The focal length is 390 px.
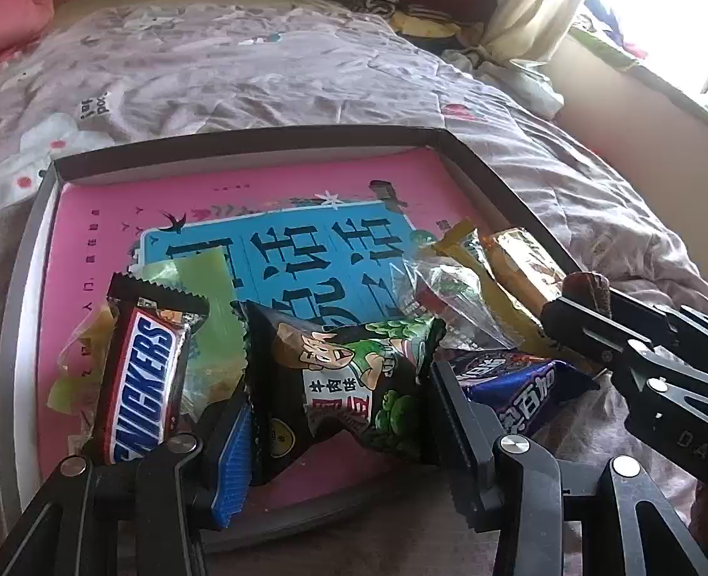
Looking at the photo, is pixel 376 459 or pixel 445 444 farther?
pixel 376 459

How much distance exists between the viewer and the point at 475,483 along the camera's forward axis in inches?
2.70

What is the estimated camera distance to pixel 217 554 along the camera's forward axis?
0.341ft

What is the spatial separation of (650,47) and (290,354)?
2.389 meters

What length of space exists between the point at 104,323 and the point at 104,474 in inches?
3.19

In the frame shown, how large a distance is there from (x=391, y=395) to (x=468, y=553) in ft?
0.300

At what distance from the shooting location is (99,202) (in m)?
0.201

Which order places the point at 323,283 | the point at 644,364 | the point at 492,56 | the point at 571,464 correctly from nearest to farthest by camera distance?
the point at 571,464 < the point at 644,364 < the point at 323,283 < the point at 492,56

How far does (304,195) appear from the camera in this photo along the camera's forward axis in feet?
0.810

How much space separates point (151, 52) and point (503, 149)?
1.605 ft

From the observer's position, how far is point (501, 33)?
4.421 feet

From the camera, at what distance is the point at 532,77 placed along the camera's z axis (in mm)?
1200

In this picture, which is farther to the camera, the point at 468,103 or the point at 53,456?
the point at 468,103

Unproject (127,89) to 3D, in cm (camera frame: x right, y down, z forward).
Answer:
(-24.8, -21.4, 32.9)

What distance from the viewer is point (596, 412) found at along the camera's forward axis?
0.181 m

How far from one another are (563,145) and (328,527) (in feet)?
1.621

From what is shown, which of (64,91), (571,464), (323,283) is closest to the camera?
(571,464)

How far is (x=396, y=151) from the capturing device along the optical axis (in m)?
0.294

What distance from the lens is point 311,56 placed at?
20.54 inches

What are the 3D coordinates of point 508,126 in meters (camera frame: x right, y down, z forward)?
(0.206, -0.213, 0.452)

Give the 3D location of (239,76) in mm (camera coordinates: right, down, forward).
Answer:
(-141, -256, 406)

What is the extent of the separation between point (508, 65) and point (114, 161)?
151.6 centimetres
